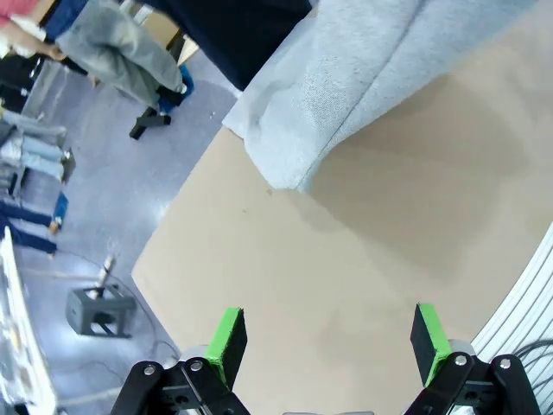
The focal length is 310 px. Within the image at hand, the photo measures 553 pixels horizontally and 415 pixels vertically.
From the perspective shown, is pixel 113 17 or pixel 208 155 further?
pixel 113 17

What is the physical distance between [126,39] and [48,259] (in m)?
2.564

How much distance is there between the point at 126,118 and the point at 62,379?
279.7cm

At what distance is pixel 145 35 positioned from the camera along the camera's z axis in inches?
63.46

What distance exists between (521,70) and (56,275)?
8.236 ft

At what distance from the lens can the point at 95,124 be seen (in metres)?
2.639

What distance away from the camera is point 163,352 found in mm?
1767

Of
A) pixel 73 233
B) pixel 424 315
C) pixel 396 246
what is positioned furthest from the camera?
pixel 73 233

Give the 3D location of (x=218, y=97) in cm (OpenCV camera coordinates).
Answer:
(-36.7, -73.1, 188.8)

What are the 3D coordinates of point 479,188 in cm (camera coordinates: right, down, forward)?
(28.9, -3.2, 37.8)

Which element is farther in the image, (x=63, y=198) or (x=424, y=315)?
(x=63, y=198)

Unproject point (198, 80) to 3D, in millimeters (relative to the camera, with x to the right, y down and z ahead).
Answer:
(-542, -916, 2019)

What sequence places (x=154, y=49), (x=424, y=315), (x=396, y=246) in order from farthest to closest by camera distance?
(x=154, y=49) > (x=396, y=246) > (x=424, y=315)

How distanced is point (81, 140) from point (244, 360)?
122.57 inches

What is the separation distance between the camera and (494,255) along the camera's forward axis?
354mm

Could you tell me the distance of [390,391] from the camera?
389mm

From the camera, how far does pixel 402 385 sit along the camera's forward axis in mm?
383

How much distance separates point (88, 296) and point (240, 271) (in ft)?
5.716

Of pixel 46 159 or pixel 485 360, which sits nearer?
pixel 485 360

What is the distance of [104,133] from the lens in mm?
2503

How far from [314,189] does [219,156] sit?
0.713 feet

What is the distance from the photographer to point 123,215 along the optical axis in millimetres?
2151

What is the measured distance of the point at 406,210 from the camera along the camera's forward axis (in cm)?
42.6
